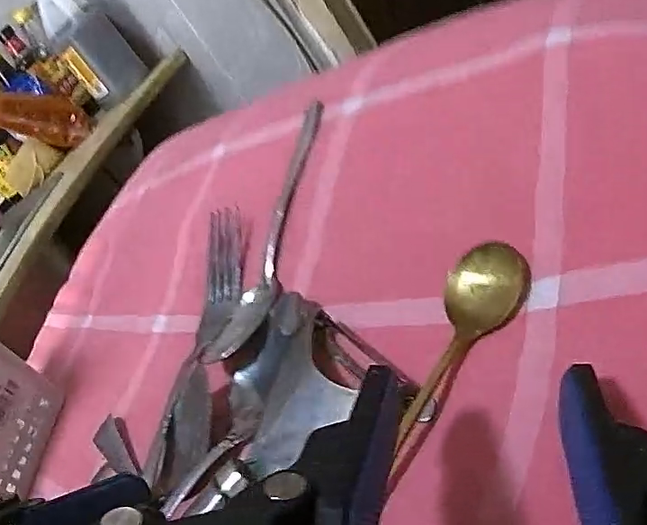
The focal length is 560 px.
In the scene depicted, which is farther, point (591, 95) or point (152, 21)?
point (152, 21)

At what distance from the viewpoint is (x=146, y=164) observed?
459 mm

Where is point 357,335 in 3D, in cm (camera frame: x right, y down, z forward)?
(1.0, 2.3, 17.4)

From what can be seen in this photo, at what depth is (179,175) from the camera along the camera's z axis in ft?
1.134

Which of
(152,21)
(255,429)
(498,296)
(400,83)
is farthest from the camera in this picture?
(152,21)

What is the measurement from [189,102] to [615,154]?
2.644 feet

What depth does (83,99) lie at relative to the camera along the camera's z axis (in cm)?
84.9

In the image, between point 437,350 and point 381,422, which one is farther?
point 437,350

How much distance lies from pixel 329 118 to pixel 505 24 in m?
0.091

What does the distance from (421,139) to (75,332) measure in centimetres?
26.9

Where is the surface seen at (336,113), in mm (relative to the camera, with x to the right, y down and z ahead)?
(4, -69, 253)

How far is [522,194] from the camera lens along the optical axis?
0.157m

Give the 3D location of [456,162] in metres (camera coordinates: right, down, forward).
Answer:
(0.045, -0.035, 0.184)

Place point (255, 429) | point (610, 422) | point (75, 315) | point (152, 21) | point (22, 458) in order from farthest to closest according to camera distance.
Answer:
point (152, 21), point (75, 315), point (22, 458), point (255, 429), point (610, 422)

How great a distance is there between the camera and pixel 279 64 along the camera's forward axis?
74.1 centimetres

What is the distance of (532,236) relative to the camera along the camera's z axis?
5.79 inches

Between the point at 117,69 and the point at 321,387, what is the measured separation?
728mm

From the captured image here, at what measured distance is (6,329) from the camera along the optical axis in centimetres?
59.5

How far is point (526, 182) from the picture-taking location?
15.8cm

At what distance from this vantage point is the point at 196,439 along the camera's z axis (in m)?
0.182

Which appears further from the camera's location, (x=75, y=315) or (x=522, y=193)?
(x=75, y=315)

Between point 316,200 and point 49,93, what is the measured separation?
84.6 centimetres

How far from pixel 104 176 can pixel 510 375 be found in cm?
81.3
